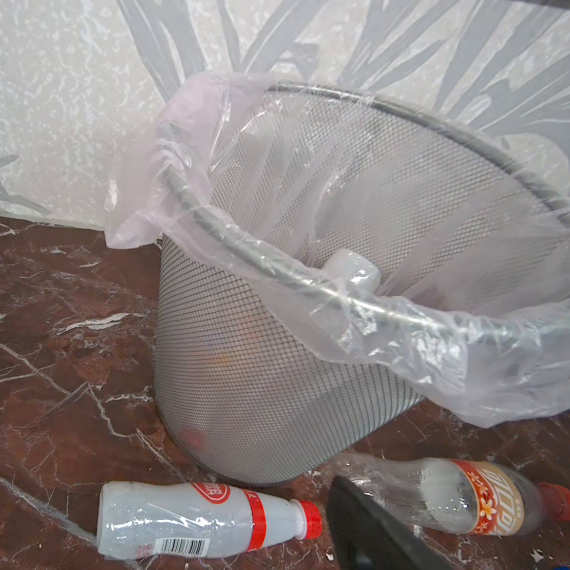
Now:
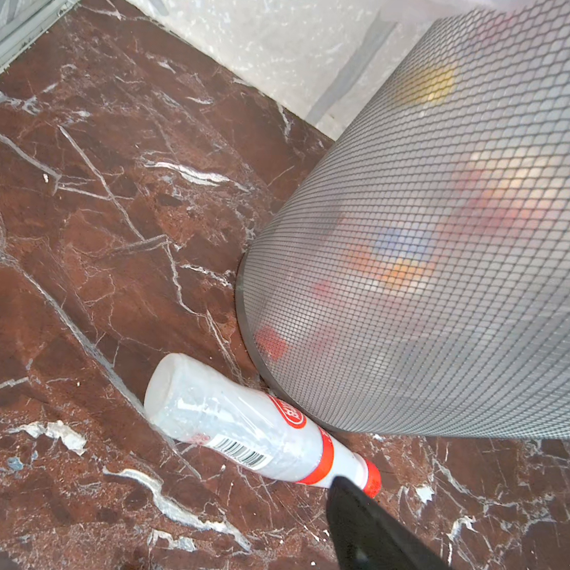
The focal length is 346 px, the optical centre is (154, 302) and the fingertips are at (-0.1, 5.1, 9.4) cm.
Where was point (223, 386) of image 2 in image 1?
[145, 495]
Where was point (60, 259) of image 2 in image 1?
[3, 442]
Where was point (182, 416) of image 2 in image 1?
[120, 537]
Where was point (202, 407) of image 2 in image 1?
[132, 521]
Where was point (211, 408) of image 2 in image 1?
[140, 519]
